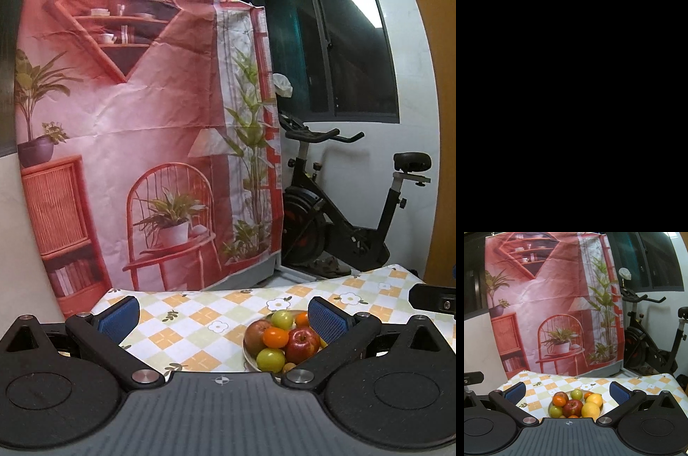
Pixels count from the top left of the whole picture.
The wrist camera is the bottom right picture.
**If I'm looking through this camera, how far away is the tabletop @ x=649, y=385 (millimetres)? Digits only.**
482

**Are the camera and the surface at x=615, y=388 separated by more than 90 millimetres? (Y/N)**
Y

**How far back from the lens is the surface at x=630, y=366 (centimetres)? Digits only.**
146.4

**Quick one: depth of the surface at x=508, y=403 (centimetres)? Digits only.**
6.5

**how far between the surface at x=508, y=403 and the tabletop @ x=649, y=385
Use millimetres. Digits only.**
576

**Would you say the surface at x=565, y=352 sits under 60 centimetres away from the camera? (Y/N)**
N

